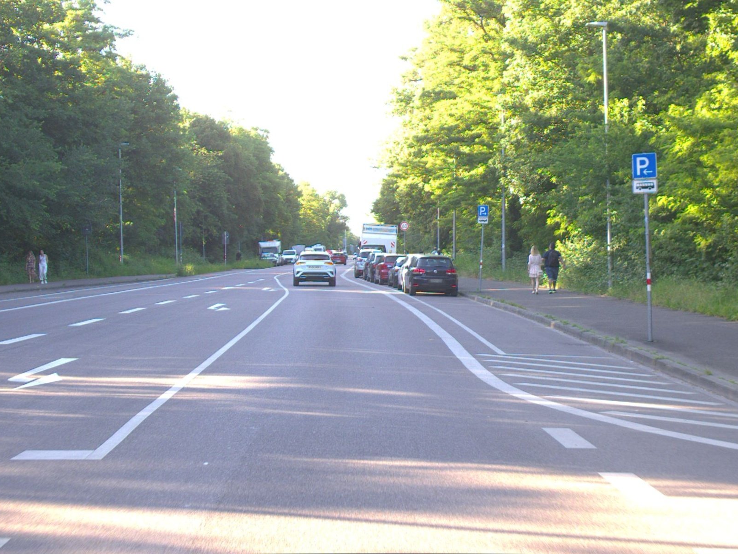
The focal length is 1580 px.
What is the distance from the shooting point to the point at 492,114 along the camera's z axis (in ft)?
248

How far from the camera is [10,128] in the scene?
75.5 metres

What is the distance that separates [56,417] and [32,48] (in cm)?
6651

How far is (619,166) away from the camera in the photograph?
5097 cm

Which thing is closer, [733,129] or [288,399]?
[288,399]

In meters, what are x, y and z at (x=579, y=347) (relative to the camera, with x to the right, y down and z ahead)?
(3.63, 1.21, 27.30)

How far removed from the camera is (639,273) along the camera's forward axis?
162 ft

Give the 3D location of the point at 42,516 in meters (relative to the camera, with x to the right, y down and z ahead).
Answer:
(-1.89, 1.37, 9.14)

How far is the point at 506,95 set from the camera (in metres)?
74.6

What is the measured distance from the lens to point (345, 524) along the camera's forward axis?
8936 millimetres

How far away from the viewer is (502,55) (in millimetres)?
75701

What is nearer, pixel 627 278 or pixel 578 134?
pixel 627 278

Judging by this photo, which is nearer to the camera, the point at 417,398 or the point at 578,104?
the point at 417,398

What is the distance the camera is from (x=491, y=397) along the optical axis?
1702cm

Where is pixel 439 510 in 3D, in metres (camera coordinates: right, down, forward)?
(0.43, 1.40, 9.56)

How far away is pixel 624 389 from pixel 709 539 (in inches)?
402

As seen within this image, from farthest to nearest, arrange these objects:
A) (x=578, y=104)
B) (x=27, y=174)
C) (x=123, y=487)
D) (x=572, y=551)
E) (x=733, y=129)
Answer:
1. (x=27, y=174)
2. (x=578, y=104)
3. (x=733, y=129)
4. (x=123, y=487)
5. (x=572, y=551)

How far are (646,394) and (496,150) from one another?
58.8 m

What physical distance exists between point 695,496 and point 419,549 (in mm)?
2720

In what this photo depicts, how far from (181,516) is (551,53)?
56.4 m

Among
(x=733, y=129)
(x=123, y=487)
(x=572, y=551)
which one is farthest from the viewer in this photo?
(x=733, y=129)

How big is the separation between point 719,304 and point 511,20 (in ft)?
141

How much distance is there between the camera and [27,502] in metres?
9.51
